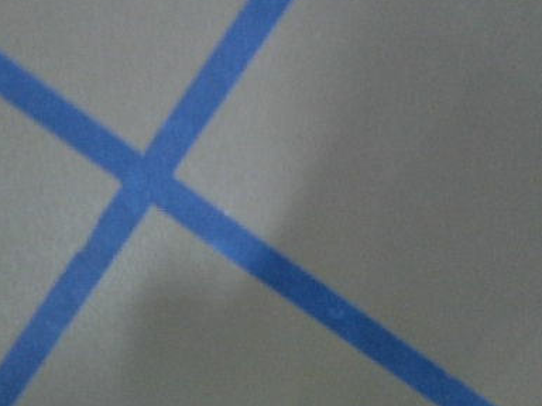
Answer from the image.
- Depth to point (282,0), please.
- 7.0 in
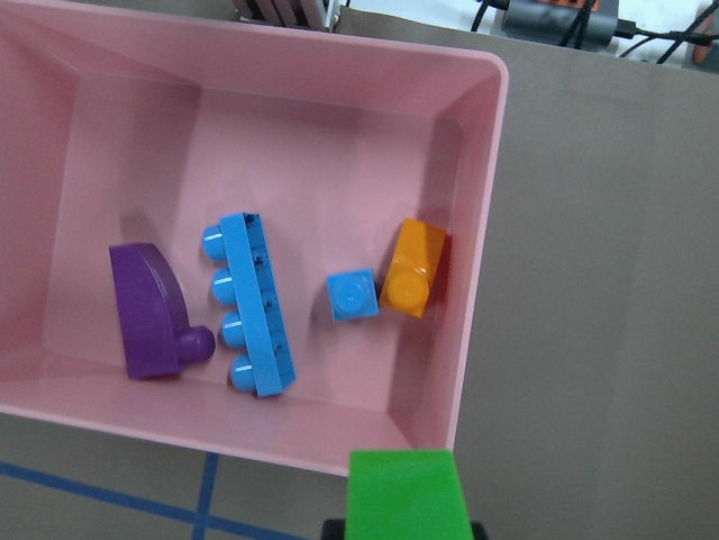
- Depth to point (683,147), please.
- 14.5 in
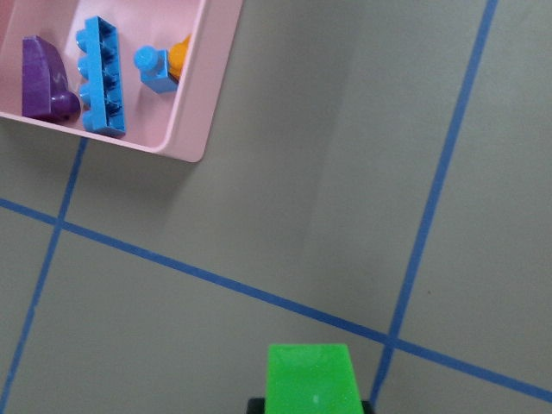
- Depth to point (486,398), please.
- 14.4 in
